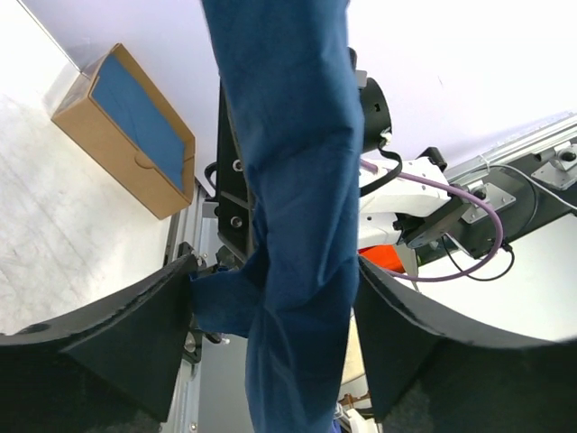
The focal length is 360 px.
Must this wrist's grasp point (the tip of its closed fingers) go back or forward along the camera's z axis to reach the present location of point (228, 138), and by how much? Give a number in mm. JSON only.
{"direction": "forward", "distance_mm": 36}

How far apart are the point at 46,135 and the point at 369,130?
38.1cm

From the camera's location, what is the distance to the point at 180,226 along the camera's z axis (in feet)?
2.044

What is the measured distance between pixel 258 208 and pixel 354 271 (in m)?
0.033

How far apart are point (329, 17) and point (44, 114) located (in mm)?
488

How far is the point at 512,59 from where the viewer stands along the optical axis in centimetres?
67.7

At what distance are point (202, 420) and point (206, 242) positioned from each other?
33.0 centimetres

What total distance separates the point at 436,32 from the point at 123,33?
0.541 m

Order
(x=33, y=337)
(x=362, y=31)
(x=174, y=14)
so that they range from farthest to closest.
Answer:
(x=362, y=31) > (x=174, y=14) > (x=33, y=337)

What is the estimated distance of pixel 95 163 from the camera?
47.9 cm

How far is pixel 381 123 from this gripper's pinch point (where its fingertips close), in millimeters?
166

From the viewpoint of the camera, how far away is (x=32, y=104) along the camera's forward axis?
41.8 cm

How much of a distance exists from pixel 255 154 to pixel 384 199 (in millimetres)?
324

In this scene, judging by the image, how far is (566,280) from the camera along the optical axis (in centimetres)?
200.1

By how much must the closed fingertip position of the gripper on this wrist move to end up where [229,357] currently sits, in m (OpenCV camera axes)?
(-0.092, 0.214, 0.447)

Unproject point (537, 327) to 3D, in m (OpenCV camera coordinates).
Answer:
(1.398, 0.597, 1.950)

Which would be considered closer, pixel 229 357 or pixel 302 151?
pixel 302 151

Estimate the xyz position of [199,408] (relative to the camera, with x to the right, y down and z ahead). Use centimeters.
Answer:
(-11.6, 25.0, 46.9)

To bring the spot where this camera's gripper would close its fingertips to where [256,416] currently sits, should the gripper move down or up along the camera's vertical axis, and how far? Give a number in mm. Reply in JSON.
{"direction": "down", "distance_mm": 58}

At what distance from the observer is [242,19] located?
0.064 m

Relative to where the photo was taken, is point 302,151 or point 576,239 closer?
point 302,151

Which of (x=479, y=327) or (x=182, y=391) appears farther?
(x=182, y=391)

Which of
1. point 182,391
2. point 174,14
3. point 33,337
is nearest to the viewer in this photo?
point 33,337

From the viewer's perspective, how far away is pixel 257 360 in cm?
12.4

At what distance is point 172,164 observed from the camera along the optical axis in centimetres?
61.3

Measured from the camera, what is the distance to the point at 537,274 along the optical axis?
2.073 m

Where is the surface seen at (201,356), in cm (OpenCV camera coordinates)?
(-12.6, 20.1, 52.3)
